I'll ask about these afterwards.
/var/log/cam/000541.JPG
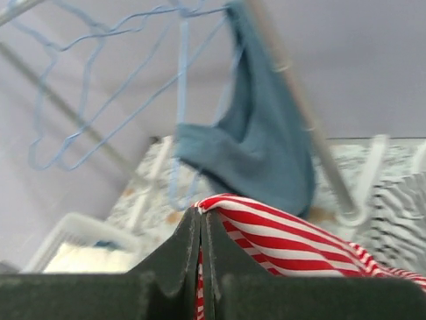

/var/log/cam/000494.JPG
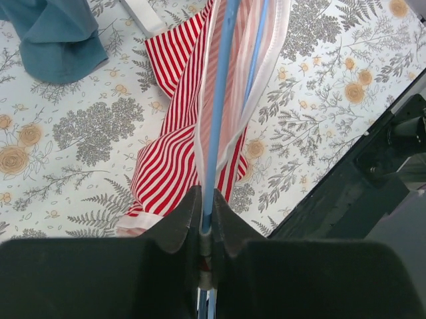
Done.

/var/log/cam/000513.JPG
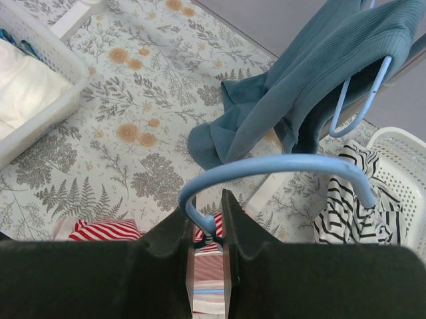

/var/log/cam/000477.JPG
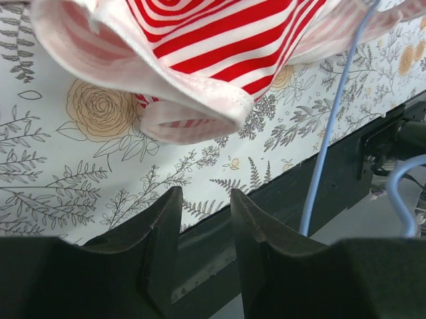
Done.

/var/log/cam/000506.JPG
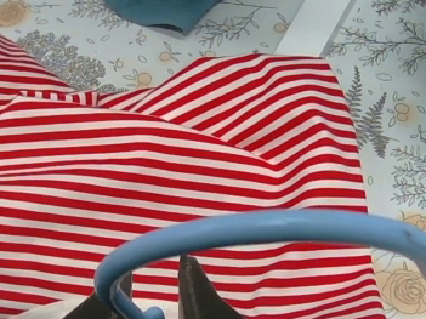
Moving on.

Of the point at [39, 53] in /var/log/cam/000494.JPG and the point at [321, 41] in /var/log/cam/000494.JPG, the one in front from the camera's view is the point at [39, 53] in /var/log/cam/000494.JPG.
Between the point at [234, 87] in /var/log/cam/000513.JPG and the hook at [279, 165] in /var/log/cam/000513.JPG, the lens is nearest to the hook at [279, 165] in /var/log/cam/000513.JPG.
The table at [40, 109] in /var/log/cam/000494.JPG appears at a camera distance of 370 millimetres.
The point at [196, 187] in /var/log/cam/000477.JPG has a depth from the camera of 208 millimetres.
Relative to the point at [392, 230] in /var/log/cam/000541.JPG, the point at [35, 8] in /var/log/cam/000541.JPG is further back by 387 millimetres.
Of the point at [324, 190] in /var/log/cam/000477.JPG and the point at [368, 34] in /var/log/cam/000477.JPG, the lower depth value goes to the point at [368, 34] in /var/log/cam/000477.JPG.
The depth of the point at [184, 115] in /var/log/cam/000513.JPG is 542 millimetres.
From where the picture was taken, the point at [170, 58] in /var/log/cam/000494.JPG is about 384 millimetres away.
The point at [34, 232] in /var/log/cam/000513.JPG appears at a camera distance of 426 millimetres.
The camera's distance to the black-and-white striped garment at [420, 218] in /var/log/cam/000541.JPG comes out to 499 millimetres.
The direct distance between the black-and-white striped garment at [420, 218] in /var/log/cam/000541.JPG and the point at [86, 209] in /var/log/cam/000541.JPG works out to 836 millimetres.
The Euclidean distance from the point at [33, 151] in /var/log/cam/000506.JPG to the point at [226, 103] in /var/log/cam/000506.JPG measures 118 millimetres.
